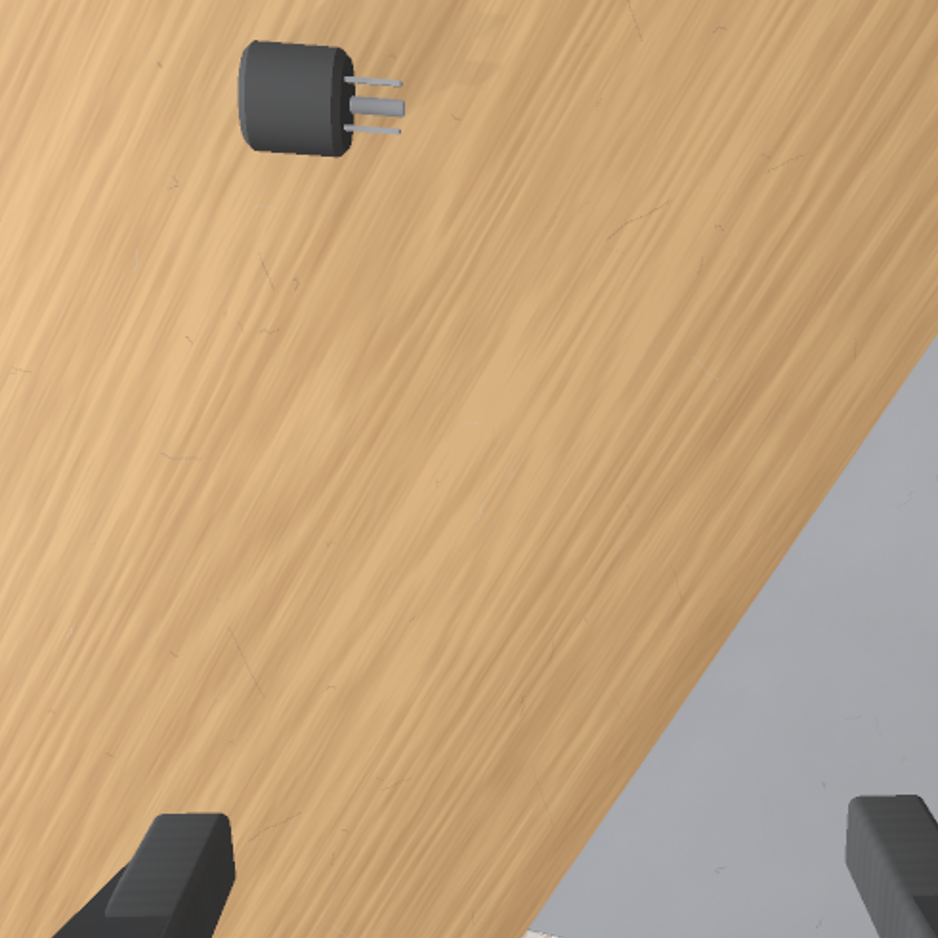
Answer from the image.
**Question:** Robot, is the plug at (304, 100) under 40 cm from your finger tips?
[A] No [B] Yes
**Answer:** B

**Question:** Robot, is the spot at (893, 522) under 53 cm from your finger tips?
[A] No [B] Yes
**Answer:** B

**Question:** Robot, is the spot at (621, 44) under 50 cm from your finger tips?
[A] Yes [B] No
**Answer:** A

